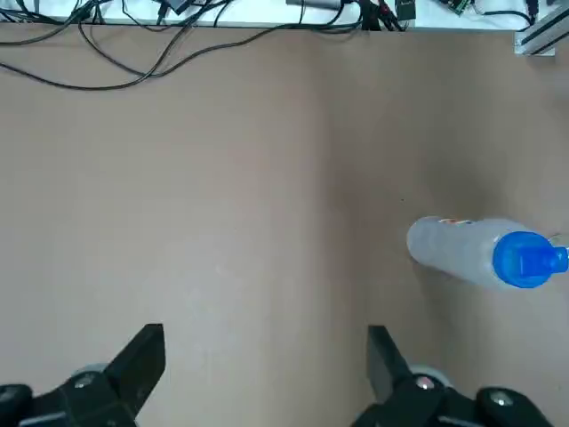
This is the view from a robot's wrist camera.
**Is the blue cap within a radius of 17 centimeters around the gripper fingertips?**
No.

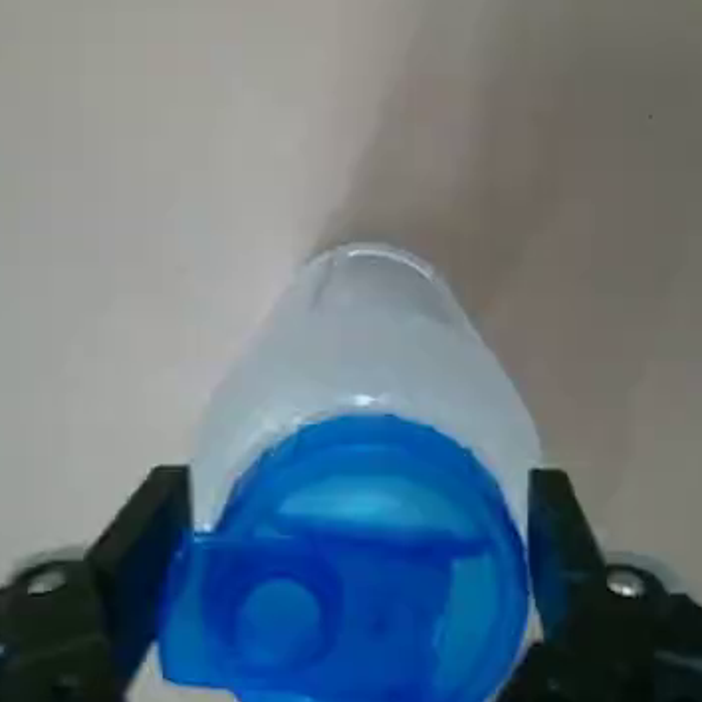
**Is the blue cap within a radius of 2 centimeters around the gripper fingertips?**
No.

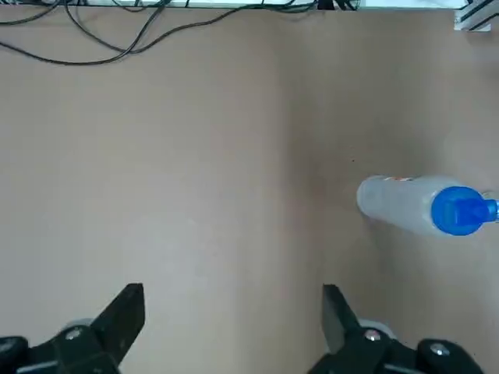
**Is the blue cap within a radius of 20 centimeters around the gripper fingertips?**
No.

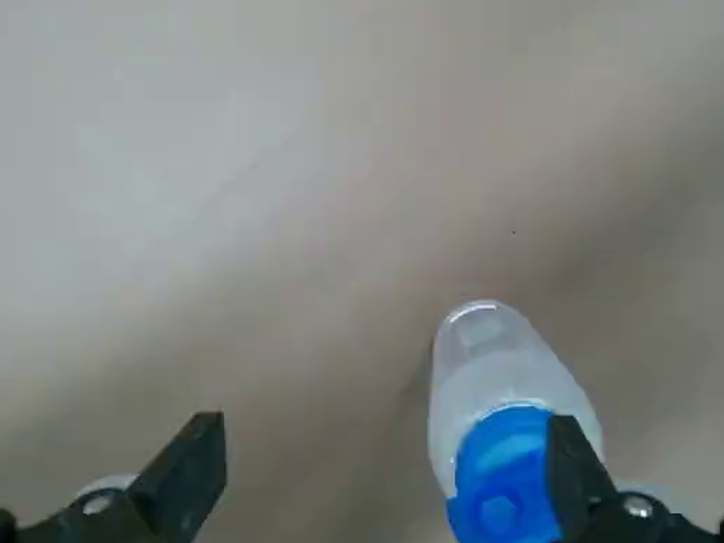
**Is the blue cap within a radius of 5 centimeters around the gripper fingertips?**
No.

